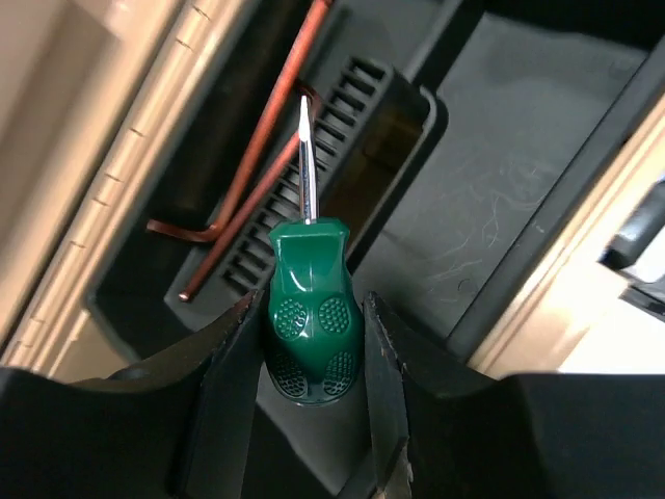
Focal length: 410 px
Point (269, 47) or point (519, 66): which one is farther away from the camera?
point (269, 47)
Which of the two, point (169, 466) or point (437, 143), is further from the camera?
point (437, 143)
Distance between point (169, 466) and point (269, 47) please
Give it in inches. Leave out the unit.
9.2
Can you tell me which is farther away, point (301, 256) or point (355, 225)?
point (355, 225)
Distance between point (437, 143) and point (301, 256) please
Give it in inches. Leave out the unit.
4.6
For this image, determine the depth of point (62, 150). Give it in inches. Leave out the unit.
9.5
Could you tell me how far apart point (355, 225) and point (519, 66) really are (inches)? Leave out the unit.
4.3
